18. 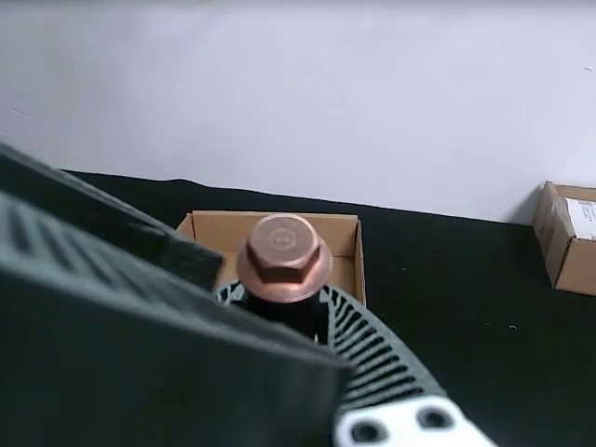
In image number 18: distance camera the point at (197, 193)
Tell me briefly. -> That's 487 millimetres.
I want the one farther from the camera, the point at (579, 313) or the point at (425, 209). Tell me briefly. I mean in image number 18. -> That's the point at (425, 209).
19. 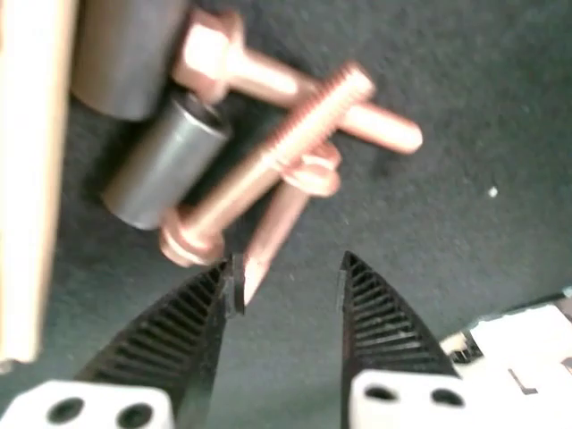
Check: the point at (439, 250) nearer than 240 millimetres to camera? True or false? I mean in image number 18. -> false
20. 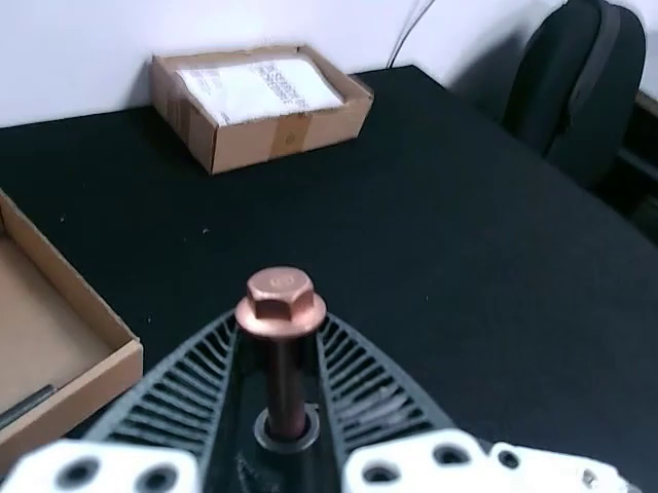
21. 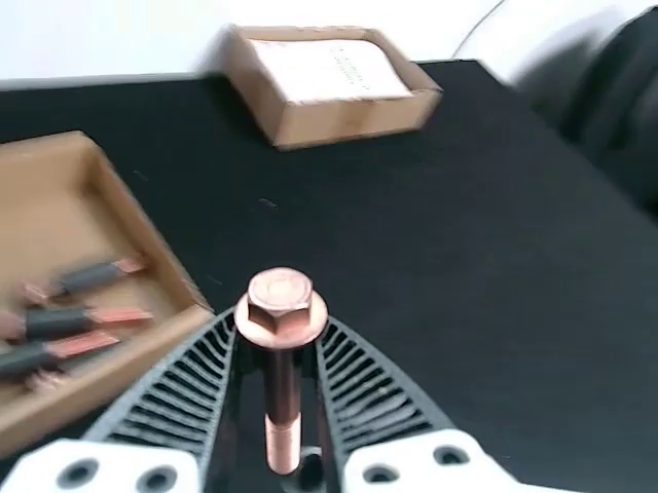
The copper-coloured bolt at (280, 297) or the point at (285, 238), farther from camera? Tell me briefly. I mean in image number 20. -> The farther one is the point at (285, 238).
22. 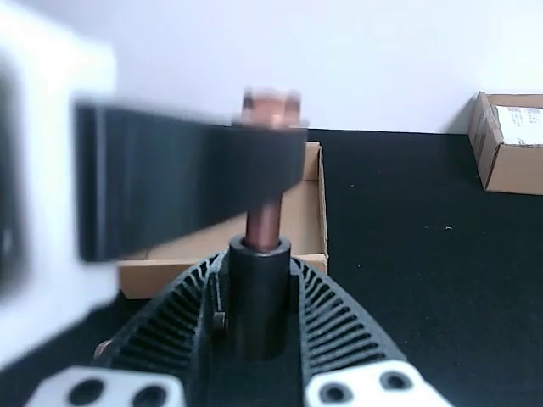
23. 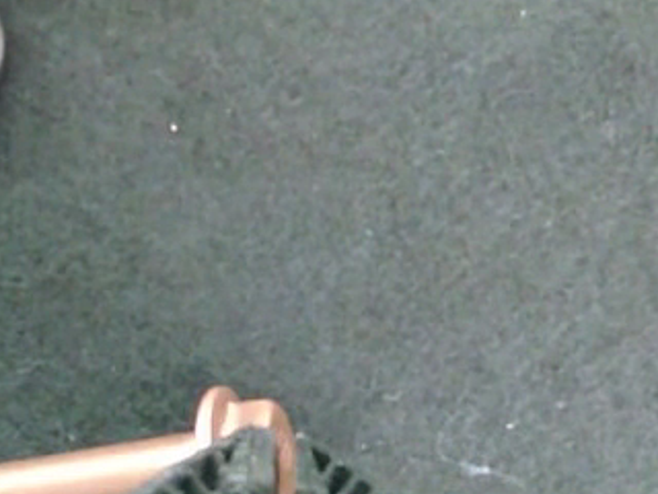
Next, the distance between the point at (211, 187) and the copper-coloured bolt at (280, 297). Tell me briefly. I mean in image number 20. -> They're about 303 millimetres apart.
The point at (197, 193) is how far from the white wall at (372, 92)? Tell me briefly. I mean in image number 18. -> Looks like 223 millimetres.
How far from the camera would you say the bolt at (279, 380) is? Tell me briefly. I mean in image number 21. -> Approximately 119 millimetres.
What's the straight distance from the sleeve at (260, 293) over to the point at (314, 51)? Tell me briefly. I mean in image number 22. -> 344 millimetres or so.
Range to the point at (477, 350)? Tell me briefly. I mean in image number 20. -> Its depth is about 348 millimetres.
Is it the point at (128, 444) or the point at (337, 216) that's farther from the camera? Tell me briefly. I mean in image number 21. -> Looks like the point at (337, 216).
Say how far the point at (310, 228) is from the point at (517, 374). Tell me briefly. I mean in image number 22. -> approx 176 millimetres
